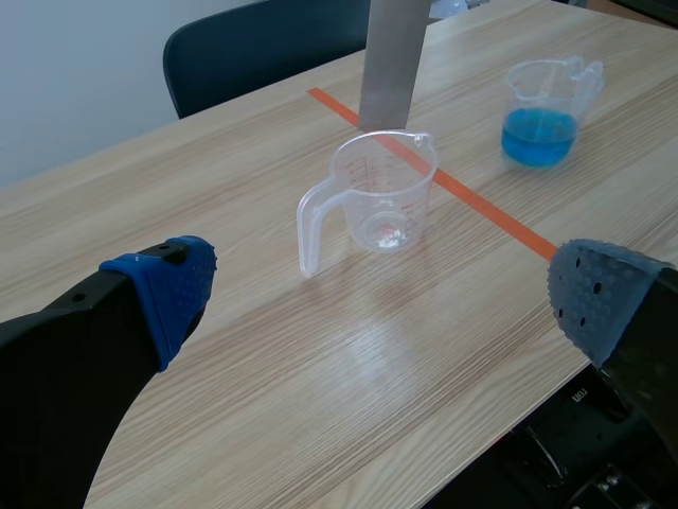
Query: What's the z-distance of pixel x=484, y=252 from the camera? Give it in millimetres.
Result: around 394 millimetres
Query: What's the z-distance of pixel x=394, y=250 from the camera? Give it in millimetres.
Result: around 399 millimetres
Query: What's the z-distance of pixel x=537, y=275 from the camera? Give it in millimetres.
Result: around 370 millimetres
Query: What's the z-distance of pixel x=486, y=337 from the camera? Give it in millimetres.
Result: around 334 millimetres
Query: What's the z-distance of pixel x=479, y=407 from the camera? Give it in millimetres.
Result: around 298 millimetres
Query: What's the z-distance of pixel x=148, y=257 from the camera? Give it in millimetres.
Result: around 91 millimetres
Query: Please report the distance between the lens and pixel x=451, y=212. Give it in millimetres.
Result: around 436 millimetres
Query: Pixel x=148, y=257 from pixel x=479, y=407, distance? Give it in millimetres.
Result: around 271 millimetres
